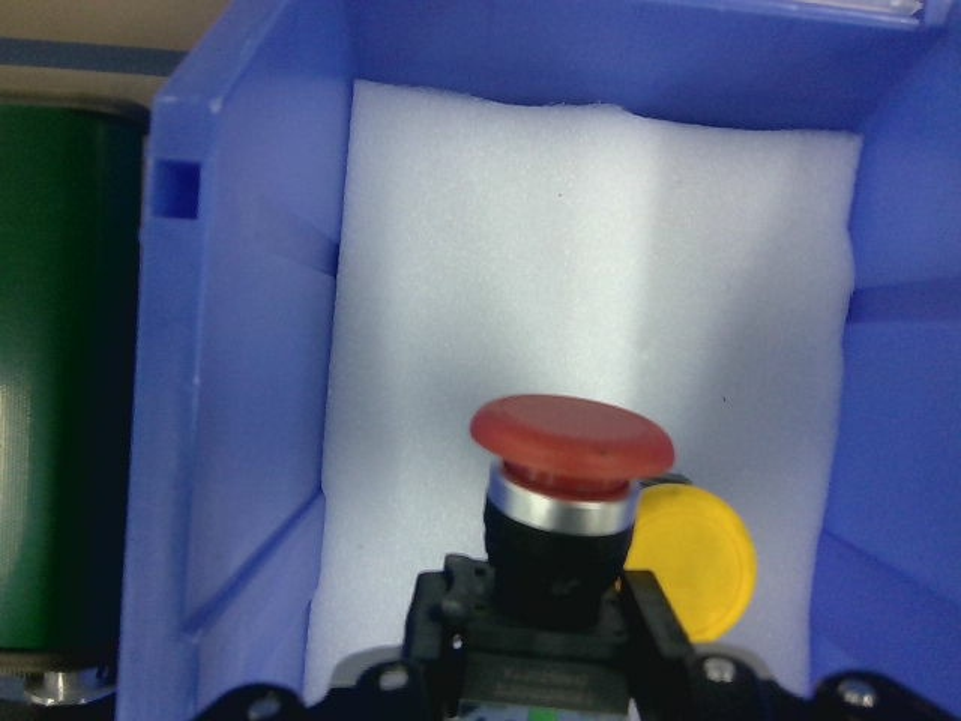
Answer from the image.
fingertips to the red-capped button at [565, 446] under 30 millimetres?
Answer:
No.
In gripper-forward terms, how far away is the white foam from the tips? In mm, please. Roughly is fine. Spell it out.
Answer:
Eighty-three millimetres.
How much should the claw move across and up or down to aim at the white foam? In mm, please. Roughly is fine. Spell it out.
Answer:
Right twenty-nine millimetres; up eighty-four millimetres.
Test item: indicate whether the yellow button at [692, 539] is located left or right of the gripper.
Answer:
Right.
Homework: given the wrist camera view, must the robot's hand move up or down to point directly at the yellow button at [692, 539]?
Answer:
Up.
